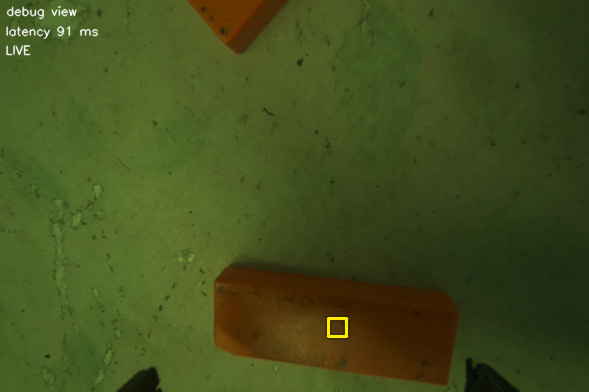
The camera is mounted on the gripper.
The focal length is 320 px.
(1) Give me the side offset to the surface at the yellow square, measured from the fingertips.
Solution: Around 11mm right.
